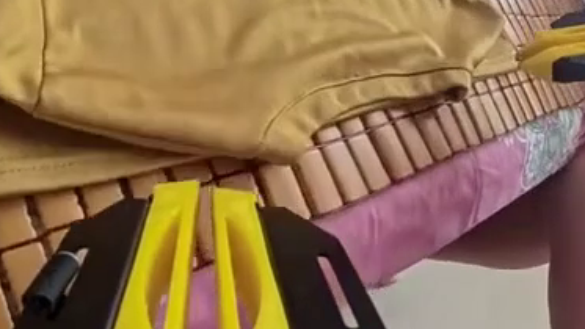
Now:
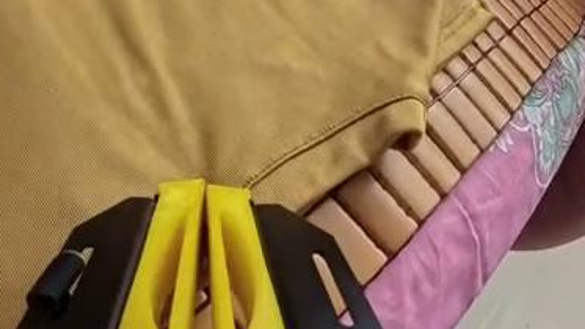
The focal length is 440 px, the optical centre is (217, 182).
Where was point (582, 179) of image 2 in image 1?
[549, 217]
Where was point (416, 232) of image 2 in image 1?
[447, 158]
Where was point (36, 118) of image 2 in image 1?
[264, 0]
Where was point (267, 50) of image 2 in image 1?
[391, 23]
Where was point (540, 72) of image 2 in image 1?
[542, 113]
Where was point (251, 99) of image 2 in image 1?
[379, 45]
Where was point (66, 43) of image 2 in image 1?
out of view
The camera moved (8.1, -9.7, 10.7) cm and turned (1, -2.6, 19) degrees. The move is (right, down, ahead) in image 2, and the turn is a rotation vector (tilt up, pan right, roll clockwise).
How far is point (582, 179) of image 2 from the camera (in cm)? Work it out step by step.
Match in image 1: (549, 217)
Lens distortion: too large to triangulate
Depth by eye ≈ 34.4 cm
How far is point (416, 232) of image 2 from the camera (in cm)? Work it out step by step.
Match in image 1: (447, 158)
Lens distortion: too large to triangulate
Depth by eye ≈ 19.9 cm
